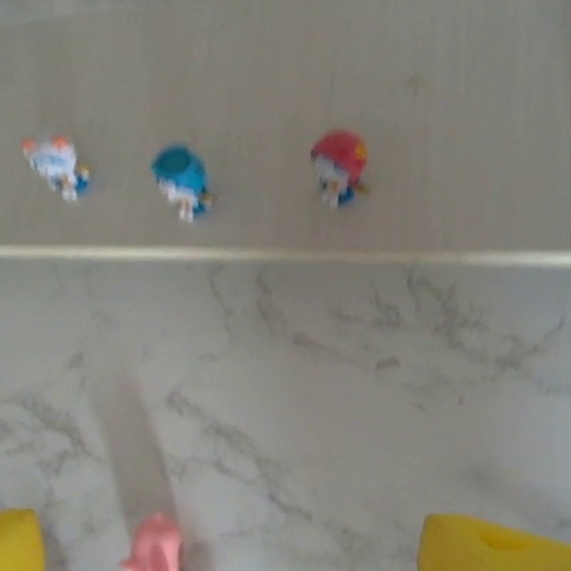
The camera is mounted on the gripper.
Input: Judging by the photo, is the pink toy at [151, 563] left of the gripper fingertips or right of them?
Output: left
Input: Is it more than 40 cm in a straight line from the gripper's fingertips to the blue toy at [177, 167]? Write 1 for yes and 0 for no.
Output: 0
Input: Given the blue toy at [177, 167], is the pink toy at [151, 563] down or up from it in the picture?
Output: down
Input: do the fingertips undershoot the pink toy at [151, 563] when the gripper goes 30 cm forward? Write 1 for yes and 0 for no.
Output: 0
